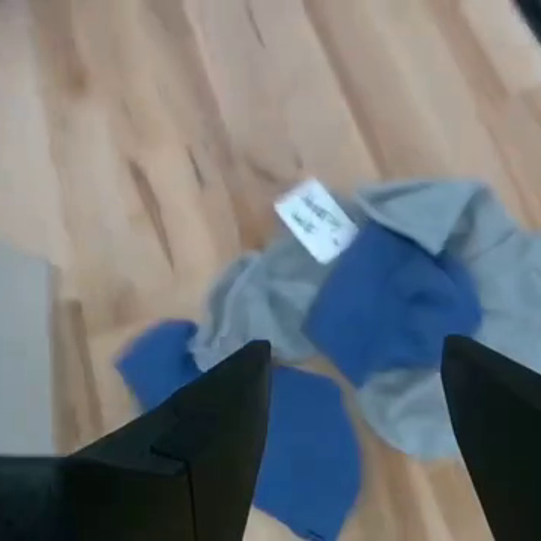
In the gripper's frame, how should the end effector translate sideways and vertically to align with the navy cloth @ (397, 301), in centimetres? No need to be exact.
The gripper should go 3 cm right and 5 cm down.
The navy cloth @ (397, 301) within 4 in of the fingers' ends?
nope
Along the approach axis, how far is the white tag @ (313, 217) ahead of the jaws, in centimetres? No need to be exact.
21 cm or so.
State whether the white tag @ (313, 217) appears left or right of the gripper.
Left, no doubt.
